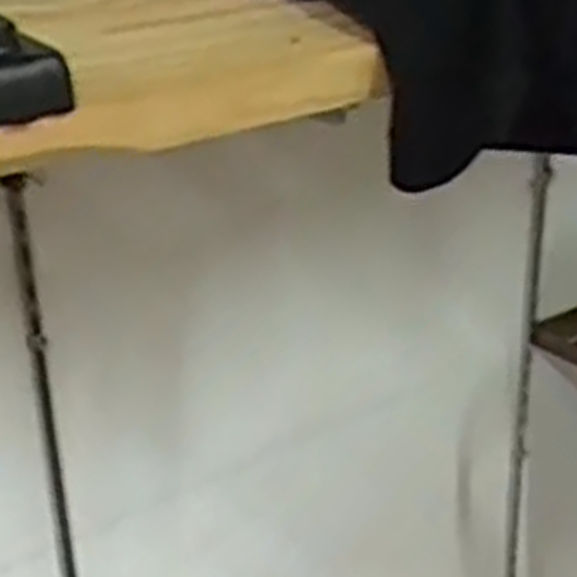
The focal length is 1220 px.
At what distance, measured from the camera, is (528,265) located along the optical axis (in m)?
1.169

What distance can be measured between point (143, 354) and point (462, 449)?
1.366ft

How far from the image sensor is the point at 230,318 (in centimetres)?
95.3

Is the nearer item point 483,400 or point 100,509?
point 100,509

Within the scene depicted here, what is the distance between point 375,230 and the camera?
1.015 m

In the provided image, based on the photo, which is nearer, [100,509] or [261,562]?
[100,509]

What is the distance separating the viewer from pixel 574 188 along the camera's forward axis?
1.092m

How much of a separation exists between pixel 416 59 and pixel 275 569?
2.150 ft

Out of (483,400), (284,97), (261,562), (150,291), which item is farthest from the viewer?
(483,400)

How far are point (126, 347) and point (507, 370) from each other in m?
0.433

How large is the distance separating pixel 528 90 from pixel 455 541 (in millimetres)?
812

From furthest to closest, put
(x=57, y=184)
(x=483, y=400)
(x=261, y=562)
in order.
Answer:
(x=483, y=400) → (x=261, y=562) → (x=57, y=184)

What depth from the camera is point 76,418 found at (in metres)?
0.881

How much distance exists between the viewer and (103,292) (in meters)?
0.844

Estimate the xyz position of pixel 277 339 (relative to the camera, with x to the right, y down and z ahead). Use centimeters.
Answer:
(-0.9, 4.1, 99.8)

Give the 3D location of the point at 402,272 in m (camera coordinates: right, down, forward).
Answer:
(0.100, -0.014, 1.060)

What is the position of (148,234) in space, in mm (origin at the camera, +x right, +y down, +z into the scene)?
(-96, -37, 856)

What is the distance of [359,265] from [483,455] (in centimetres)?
29.8

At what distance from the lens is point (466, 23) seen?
510 millimetres

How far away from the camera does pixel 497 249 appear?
3.718 feet

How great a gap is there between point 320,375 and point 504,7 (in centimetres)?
57.9

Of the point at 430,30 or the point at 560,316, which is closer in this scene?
the point at 430,30

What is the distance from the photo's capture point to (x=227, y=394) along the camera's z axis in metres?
0.976
